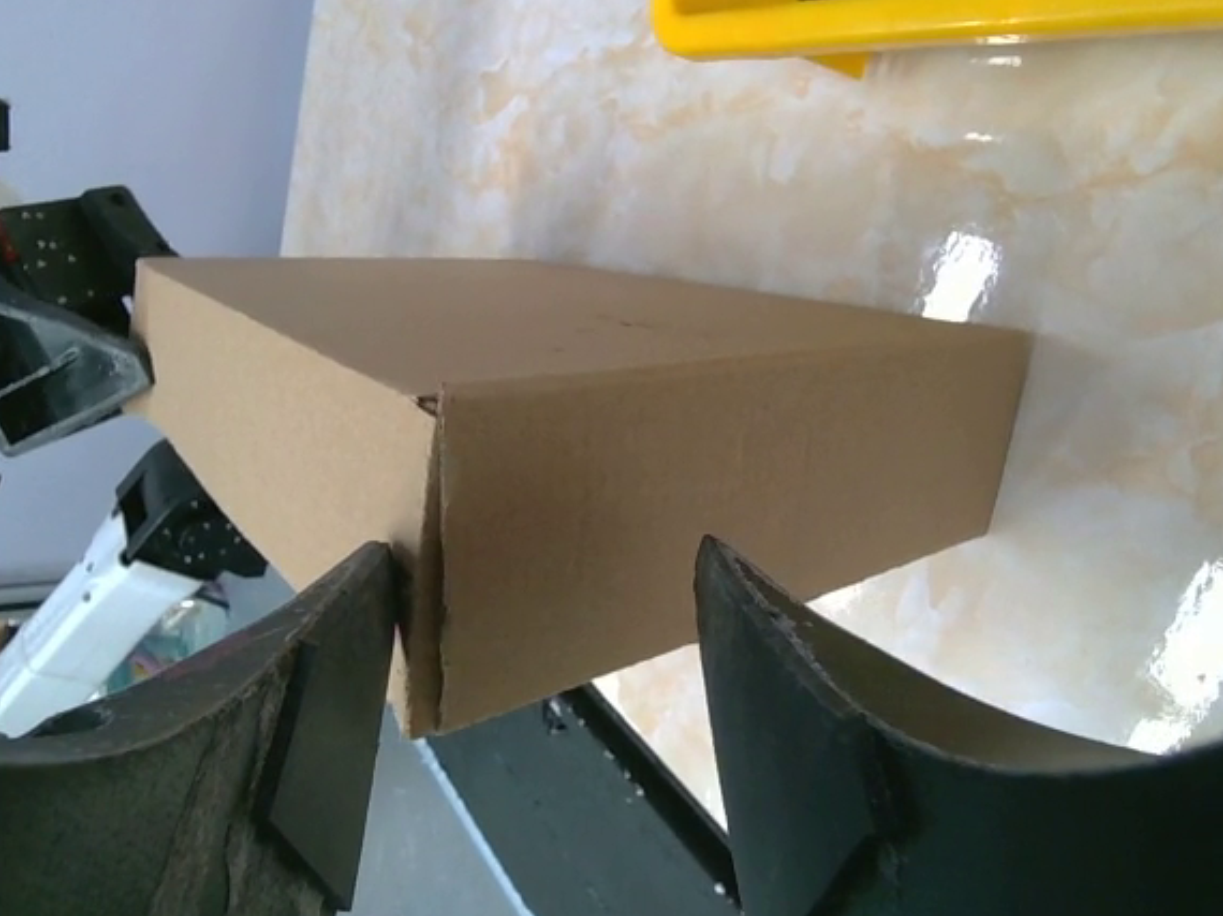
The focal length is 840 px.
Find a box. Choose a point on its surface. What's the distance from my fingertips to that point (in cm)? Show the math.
Where the fingertips would meet: pixel (551, 559), depth ≈ 14.9 cm
Box: pixel (537, 425), depth ≈ 13.4 cm
Ahead = object depth - fingertip depth = 13.4 - 14.9 = -1.5 cm
Right of the fingertips ≈ -0.2 cm
Down from the fingertips ≈ -2.3 cm
Distance = √(ahead² + right² + down²) = √((-1.5)² + (-0.2)² + (-2.3)²) = 2.8 cm
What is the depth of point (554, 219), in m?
0.42
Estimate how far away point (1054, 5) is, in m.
0.17
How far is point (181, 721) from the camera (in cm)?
7.2
